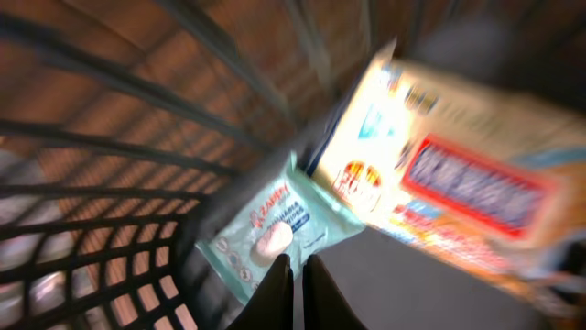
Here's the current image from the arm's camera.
Q1. Tell me the along-axis distance from the gripper's tips to the mint-green pack seen at <294, 220>. Measure in m.
A1. 0.120m

